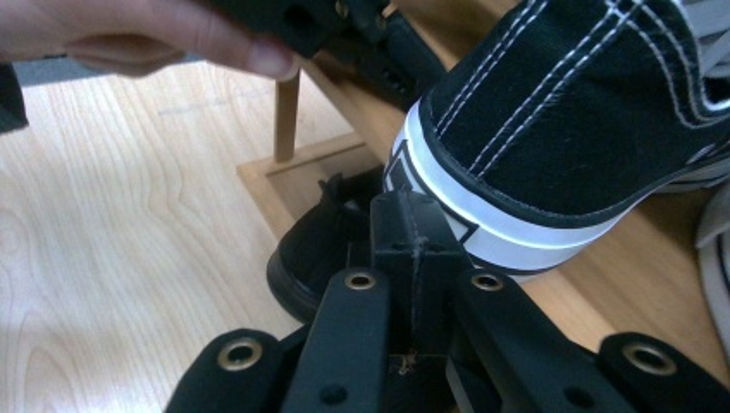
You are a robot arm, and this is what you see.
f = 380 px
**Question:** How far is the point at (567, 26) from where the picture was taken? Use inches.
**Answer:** It's roughly 3.7 in from the lens.

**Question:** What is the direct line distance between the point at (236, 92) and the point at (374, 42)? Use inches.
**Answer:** About 13.8 in.

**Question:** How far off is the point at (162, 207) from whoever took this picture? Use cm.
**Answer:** Estimated at 32.5 cm.

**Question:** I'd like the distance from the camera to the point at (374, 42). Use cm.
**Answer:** It's about 13.4 cm away.

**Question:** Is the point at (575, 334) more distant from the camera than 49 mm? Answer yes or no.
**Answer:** Yes.

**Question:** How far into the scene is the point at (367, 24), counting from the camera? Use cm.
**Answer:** Around 12.6 cm.

